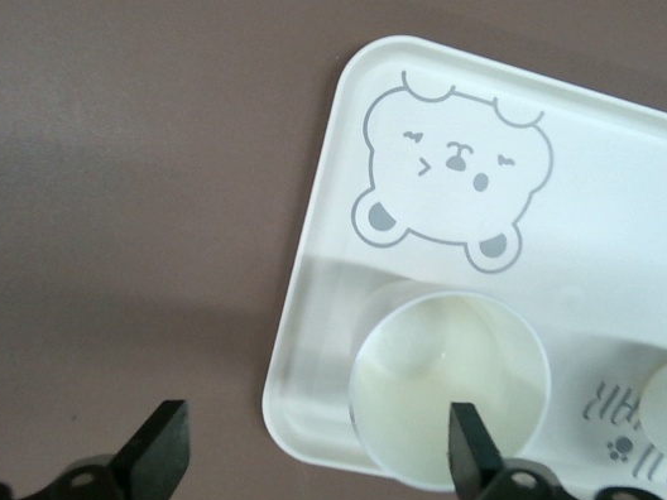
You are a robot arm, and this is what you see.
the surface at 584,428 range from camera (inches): 10.8
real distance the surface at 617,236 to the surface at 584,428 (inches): 4.4
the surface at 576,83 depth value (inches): 10.1
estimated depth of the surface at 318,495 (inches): 10.7
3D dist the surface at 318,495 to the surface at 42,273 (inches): 7.4
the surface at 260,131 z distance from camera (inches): 9.8
